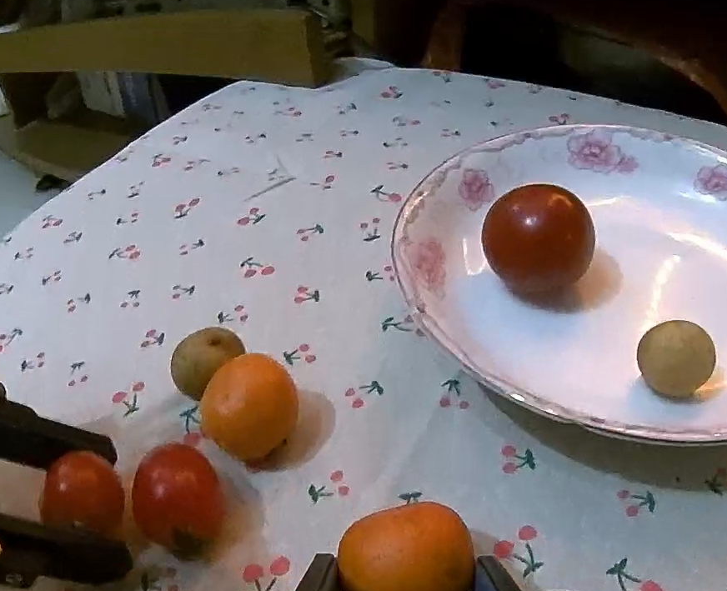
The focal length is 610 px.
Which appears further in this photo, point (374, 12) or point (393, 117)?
point (374, 12)

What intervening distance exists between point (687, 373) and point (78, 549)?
0.190 meters

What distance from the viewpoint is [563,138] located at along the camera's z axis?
0.276 m

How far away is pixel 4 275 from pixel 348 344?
8.38 inches

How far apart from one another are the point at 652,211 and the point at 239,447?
0.204 metres

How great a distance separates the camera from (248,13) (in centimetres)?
43.8

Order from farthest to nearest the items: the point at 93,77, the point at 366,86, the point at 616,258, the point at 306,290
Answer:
the point at 93,77
the point at 366,86
the point at 306,290
the point at 616,258

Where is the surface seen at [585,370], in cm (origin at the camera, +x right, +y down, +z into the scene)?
(7.6, 2.4, 20.1)

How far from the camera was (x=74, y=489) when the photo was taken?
165mm

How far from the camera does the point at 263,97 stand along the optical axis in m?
0.434

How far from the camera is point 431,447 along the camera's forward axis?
0.637 feet

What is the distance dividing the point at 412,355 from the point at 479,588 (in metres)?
0.115

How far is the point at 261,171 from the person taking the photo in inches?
13.53

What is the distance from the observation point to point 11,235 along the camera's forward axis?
0.341 meters

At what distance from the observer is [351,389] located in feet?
0.713

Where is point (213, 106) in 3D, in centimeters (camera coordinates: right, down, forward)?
(-11.1, -14.4, 43.7)

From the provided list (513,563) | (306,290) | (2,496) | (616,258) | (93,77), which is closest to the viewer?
(513,563)

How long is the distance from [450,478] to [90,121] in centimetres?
84.4

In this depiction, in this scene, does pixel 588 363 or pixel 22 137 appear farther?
pixel 22 137

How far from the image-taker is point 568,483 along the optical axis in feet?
0.578

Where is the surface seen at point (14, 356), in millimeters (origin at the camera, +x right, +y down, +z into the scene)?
(-164, 21, 257)

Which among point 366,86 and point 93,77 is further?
point 93,77

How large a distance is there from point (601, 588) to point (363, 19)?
1.368 ft
